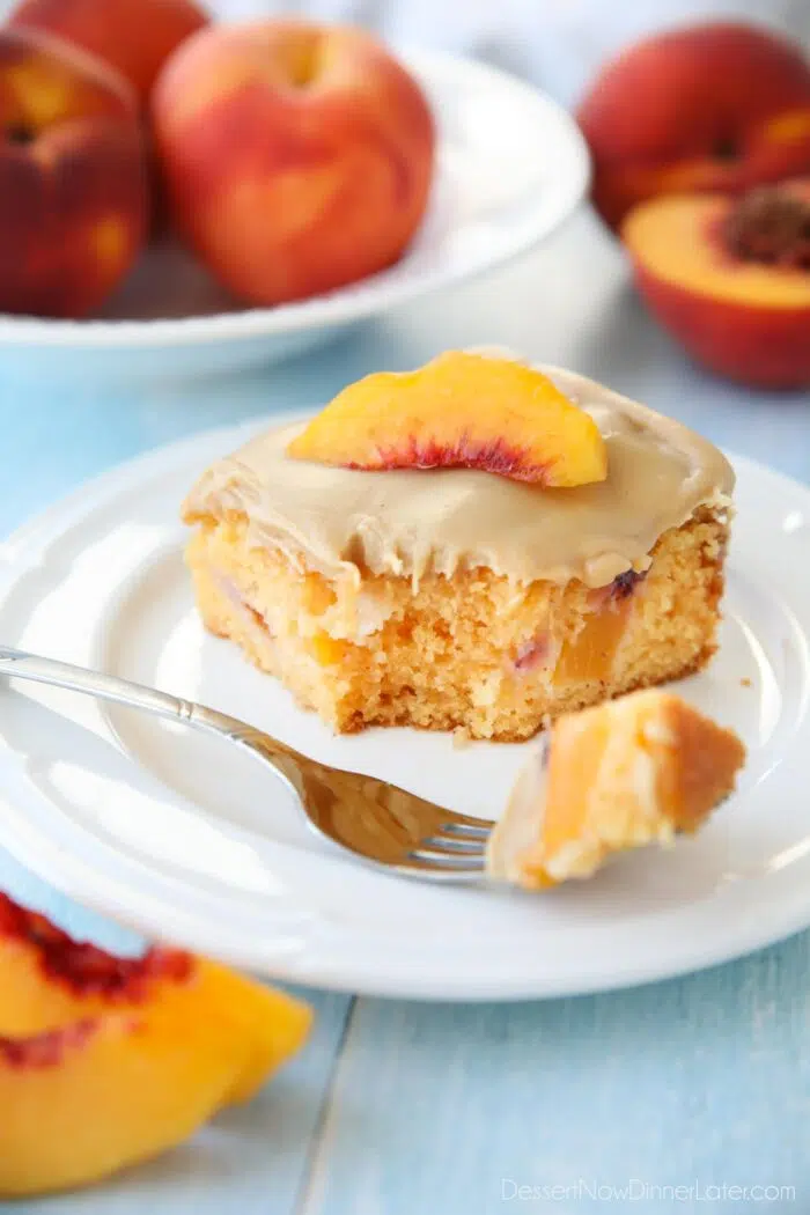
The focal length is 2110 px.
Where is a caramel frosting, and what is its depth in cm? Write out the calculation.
Pixel: (475, 503)
Edge pixels: (189, 517), (733, 484)
Size in the image = √((733 − 189)² + (517 − 484)²) = 545 px
Real size ≈ 9.2 cm
Distance = focal length × real size / size in the image = 2110 × 9.2 / 545 = 35.6 cm
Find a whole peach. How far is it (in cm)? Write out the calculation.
Pixel: (292, 154)
Edge pixels: (190, 41), (389, 264)
Size in the image = √((389 − 190)² + (264 − 41)²) = 299 px
Real size ≈ 6.9 cm
Distance = focal length × real size / size in the image = 2110 × 6.9 / 299 = 48.7 cm
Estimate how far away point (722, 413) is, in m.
0.494
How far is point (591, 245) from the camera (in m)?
0.588
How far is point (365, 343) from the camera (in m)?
0.523
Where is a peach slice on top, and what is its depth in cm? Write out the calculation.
Pixel: (461, 424)
Edge pixels: (313, 419), (598, 432)
Size in the image = √((598 − 313)² + (432 − 419)²) = 285 px
Real size ≈ 4.9 cm
Distance = focal length × real size / size in the image = 2110 × 4.9 / 285 = 36.3 cm
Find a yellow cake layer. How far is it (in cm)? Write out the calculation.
Pixel: (461, 632)
Edge pixels: (210, 628), (712, 635)
Size in the image = √((712 − 210)² + (635 − 628)²) = 502 px
Real size ≈ 8.8 cm
Distance = focal length × real size / size in the image = 2110 × 8.8 / 502 = 37.0 cm
